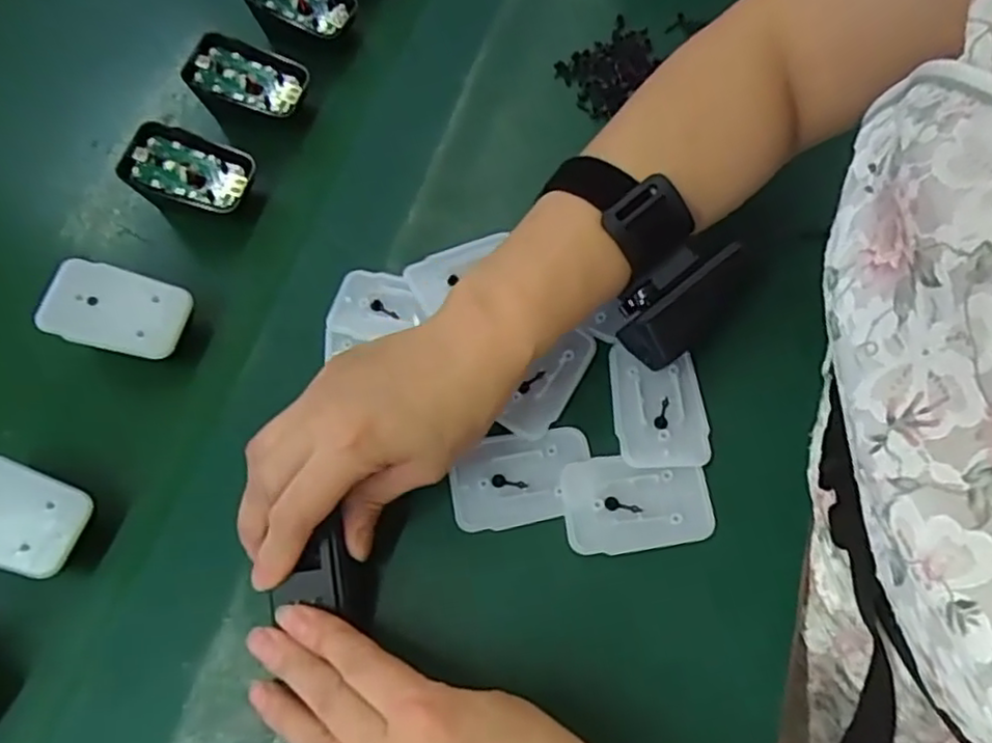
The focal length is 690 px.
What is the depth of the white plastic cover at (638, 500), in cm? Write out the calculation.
Opposite edges: (563, 506), (712, 506)
Actual size ≈ 7.1 cm
Size in the image = 712 - 563 = 149 px
Distance = focal length · actual size / size in the image = 690 · 7.1 / 149 = 32.9 cm
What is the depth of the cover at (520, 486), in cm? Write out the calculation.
Opposite edges: (449, 476), (591, 457)
Actual size ≈ 7.0 cm
Size in the image = √((591 - 449)² + (476 - 457)²) = 143 px
Distance = focal length · actual size / size in the image = 690 · 7.0 / 143 = 33.8 cm
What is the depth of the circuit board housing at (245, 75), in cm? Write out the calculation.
Opposite edges: (190, 57), (304, 96)
Actual size ≈ 7.6 cm
Size in the image = √((304 - 190)² + (96 - 57)²) = 120 px
Distance = focal length · actual size / size in the image = 690 · 7.6 / 120 = 43.7 cm
